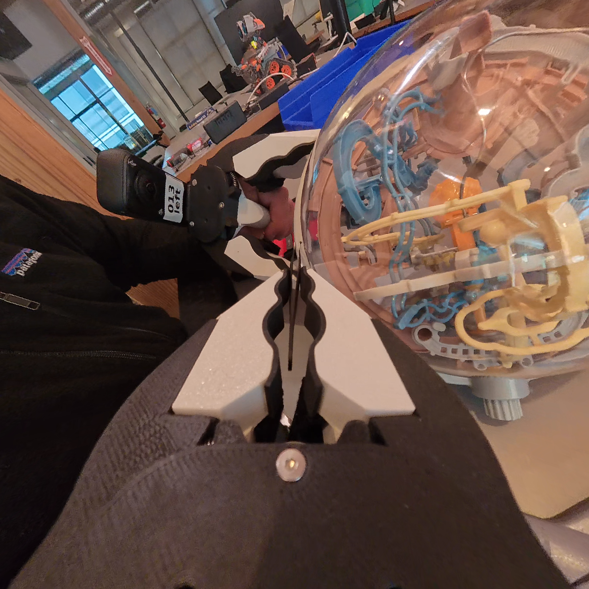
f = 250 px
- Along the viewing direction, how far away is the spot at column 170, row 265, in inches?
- 16.9in, roughly.
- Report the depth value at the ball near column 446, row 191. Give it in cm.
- 10.1cm, roughly.
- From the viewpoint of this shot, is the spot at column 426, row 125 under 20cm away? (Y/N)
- Y
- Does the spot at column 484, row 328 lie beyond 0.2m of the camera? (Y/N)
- N
